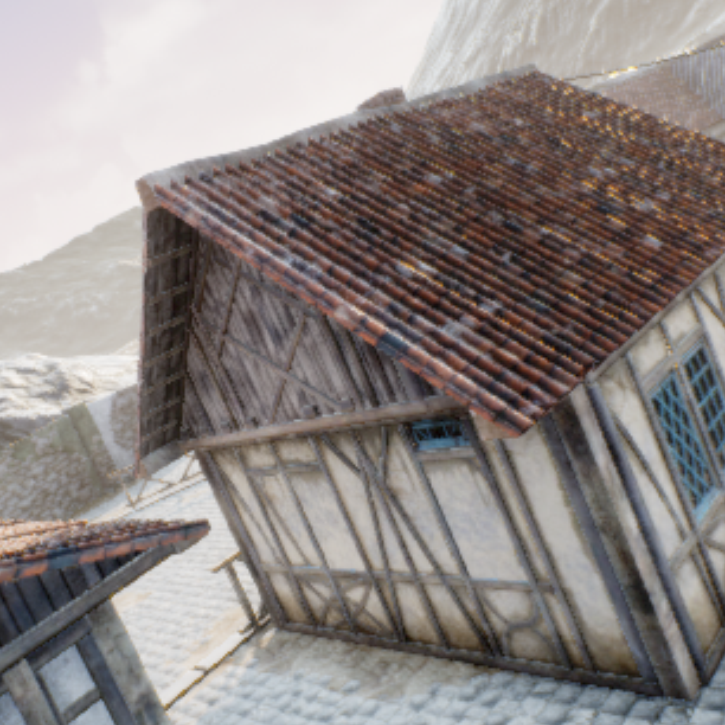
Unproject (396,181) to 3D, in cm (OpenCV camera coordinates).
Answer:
(33, -200, 842)

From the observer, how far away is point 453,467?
24.4ft

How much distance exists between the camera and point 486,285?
709cm

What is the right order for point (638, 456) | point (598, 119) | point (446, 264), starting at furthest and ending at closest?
point (598, 119)
point (446, 264)
point (638, 456)

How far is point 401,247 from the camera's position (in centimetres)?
731

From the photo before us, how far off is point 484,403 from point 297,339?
2.60 metres

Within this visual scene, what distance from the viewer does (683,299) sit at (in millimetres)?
7855

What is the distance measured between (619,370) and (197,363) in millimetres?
4783

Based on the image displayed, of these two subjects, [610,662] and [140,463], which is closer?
[610,662]

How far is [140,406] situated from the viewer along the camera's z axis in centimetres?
906

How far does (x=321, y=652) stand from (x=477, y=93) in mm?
8055

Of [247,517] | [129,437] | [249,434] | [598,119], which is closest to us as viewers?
[249,434]

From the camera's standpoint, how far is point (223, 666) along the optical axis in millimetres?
10397

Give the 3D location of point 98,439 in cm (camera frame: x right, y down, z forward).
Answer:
(-927, 267, 2549)

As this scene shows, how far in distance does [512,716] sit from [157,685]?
18.2 ft

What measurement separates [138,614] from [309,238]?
9379 mm

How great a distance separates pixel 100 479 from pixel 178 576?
12.1 metres

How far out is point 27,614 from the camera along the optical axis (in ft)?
16.8

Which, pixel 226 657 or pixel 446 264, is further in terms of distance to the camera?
pixel 226 657

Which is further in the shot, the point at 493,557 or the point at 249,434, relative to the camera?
the point at 249,434

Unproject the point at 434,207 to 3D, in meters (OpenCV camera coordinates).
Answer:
(0.71, -1.63, 8.05)

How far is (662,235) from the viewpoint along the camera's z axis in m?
8.51

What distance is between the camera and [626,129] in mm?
11074
